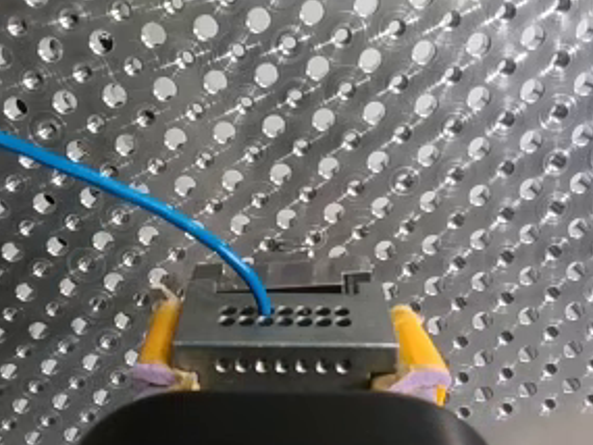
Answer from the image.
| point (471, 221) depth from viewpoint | 27 cm |
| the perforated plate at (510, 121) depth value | 25 cm |
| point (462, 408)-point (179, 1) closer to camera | point (179, 1) |
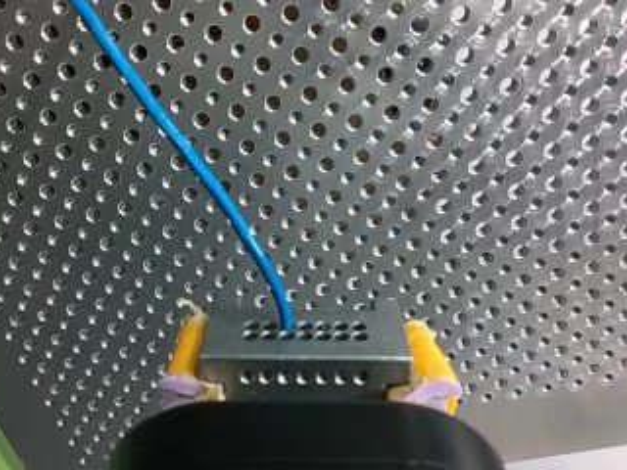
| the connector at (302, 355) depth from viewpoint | 11 cm |
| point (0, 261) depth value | 36 cm |
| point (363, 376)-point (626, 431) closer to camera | point (363, 376) |
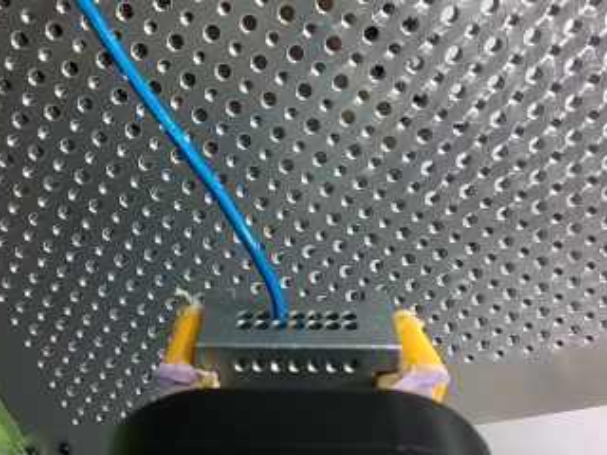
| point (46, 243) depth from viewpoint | 36 cm |
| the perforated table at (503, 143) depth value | 33 cm |
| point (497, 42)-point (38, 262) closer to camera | point (497, 42) |
